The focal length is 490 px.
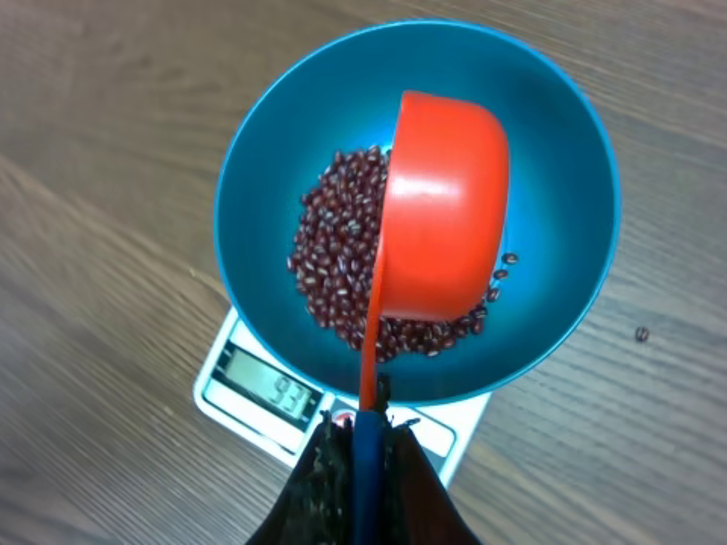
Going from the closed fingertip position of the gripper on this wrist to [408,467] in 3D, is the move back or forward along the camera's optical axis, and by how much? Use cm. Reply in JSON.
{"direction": "back", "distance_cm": 2.2}

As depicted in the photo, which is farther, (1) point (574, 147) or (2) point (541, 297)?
(2) point (541, 297)

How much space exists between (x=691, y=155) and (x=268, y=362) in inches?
10.88

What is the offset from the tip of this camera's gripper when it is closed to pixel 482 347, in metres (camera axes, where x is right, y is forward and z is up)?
(0.055, 0.140, -0.002)

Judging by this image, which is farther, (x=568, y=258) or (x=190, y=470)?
(x=190, y=470)

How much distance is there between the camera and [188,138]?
35.0 cm

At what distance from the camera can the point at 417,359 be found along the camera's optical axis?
241 millimetres

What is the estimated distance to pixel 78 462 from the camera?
1.028 ft

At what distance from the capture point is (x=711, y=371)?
0.840 ft

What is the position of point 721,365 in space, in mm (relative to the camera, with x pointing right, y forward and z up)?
(193, 256, -50)

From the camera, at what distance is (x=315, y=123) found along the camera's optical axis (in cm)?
25.3

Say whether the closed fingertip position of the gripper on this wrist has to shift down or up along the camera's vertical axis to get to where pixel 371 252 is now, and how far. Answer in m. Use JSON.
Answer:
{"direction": "up", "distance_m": 0.045}

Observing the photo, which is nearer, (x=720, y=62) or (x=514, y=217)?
(x=514, y=217)

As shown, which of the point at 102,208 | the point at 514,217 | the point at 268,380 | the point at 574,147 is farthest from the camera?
the point at 102,208

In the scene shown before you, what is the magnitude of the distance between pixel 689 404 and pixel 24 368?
0.409 meters

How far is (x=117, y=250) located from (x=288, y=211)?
15.1cm

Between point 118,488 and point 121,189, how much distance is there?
0.647 ft

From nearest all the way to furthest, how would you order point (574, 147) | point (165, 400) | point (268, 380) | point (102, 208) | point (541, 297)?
1. point (574, 147)
2. point (541, 297)
3. point (268, 380)
4. point (165, 400)
5. point (102, 208)

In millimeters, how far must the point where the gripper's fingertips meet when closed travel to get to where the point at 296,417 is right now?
193

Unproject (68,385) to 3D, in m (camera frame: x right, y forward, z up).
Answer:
(-0.192, 0.326, -0.074)

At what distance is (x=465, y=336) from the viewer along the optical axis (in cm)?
24.4

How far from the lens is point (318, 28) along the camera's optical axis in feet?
1.150

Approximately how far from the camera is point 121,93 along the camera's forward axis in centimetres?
37.0

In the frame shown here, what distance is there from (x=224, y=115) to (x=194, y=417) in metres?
0.204

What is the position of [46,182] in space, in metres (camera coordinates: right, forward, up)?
(-0.232, 0.365, 0.066)

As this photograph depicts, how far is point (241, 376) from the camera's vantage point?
0.288 m

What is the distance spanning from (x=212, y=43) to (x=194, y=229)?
0.145m
